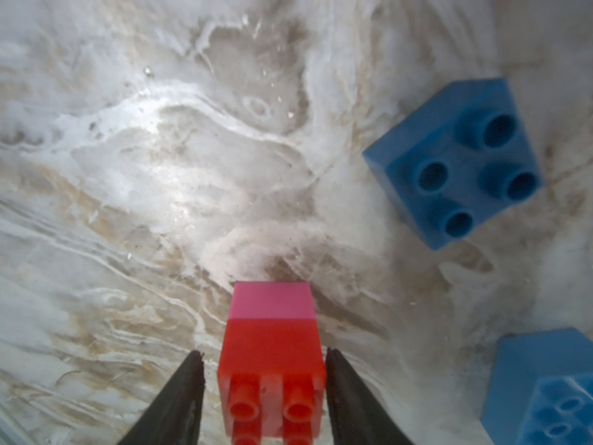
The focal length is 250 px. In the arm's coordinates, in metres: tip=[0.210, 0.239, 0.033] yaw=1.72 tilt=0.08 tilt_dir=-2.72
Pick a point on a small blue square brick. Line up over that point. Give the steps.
Small blue square brick: at (455, 165)
Going straight down, the gripper lands at: (267, 363)
Error right in the picture ≈ 0.048 m
Error up in the picture ≈ 0.072 m
Picture right, in the arm's axes = (cos(yaw), sin(yaw)) = (cos(1.72), sin(1.72)) = (-0.149, 0.989)
Picture up, in the arm's axes = (-sin(yaw), cos(yaw)) = (-0.989, -0.149)
Move = error right × picture right + error up × picture up = 0.048 × (-0.149, 0.989) + 0.072 × (-0.989, -0.149) = (-0.078, 0.037) m
Target = tip + move = (0.210, 0.239) + (-0.078, 0.037) = (0.132, 0.276) m
Length of the move = √((-0.078)² + 0.037²) = 0.086 m
Lined up to begin with (within 0.02 m)? 0.086 ≥ 0.02, so no
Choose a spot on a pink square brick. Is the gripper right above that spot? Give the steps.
Pink square brick: at (272, 300)
Going straight down, the gripper lands at: (267, 363)
Error right in the picture ≈ 0.001 m
Error up in the picture ≈ 0.019 m
Picture right, in the arm's axes = (cos(yaw), sin(yaw)) = (cos(1.72), sin(1.72)) = (-0.149, 0.989)
Picture up, in the arm's axes = (-sin(yaw), cos(yaw)) = (-0.989, -0.149)
Move = error right × picture right + error up × picture up = 0.001 × (-0.149, 0.989) + 0.019 × (-0.989, -0.149) = (-0.019, -0.002) m
Target = tip + move = (0.210, 0.239) + (-0.019, -0.002) = (0.191, 0.237) m
Length of the move = √((-0.019)² + (-0.002)²) = 0.019 m
Lined up (within 0.02 m)? 0.019 < 0.02, so yes
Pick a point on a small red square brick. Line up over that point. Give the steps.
Small red square brick: at (272, 370)
Going straight down, the gripper lands at: (267, 363)
Error right in the picture ≈ 0.001 m
Error up in the picture ≈ 0.016 m, after correcting for the viewing angle (in raw pixels, the point is below the landing spot)
Picture right, in the arm's axes = (cos(yaw), sin(yaw)) = (cos(1.72), sin(1.72)) = (-0.149, 0.989)
Picture up, in the arm's axes = (-sin(yaw), cos(yaw)) = (-0.989, -0.149)
Move = error right × picture right + error up × picture up = 0.001 × (-0.149, 0.989) + 0.016 × (-0.989, -0.149) = (-0.016, -0.001) m
Target = tip + move = (0.210, 0.239) + (-0.016, -0.001) = (0.194, 0.238) m
Length of the move = √((-0.016)² + (-0.001)²) = 0.016 m
Lined up to begin with (within 0.02 m)? 0.016 < 0.02, so yes
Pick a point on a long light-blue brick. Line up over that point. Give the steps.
Long light-blue brick: at (563, 388)
Going straight down, the gripper lands at: (267, 363)
Error right in the picture ≈ 0.116 m
Error up in the picture ≈ -0.009 m
Picture right, in the arm's axes = (cos(yaw), sin(yaw)) = (cos(1.72), sin(1.72)) = (-0.149, 0.989)
Picture up, in the arm's axes = (-sin(yaw), cos(yaw)) = (-0.989, -0.149)
Move = error right × picture right + error up × picture up = 0.116 × (-0.149, 0.989) + (-0.009) × (-0.989, -0.149) = (-0.008, 0.116) m
Target = tip + move = (0.210, 0.239) + (-0.008, 0.116) = (0.202, 0.355) m
Length of the move = √((-0.008)² + 0.116²) = 0.116 m
Lined up to begin with (within 0.02 m)? 0.116 ≥ 0.02, so no
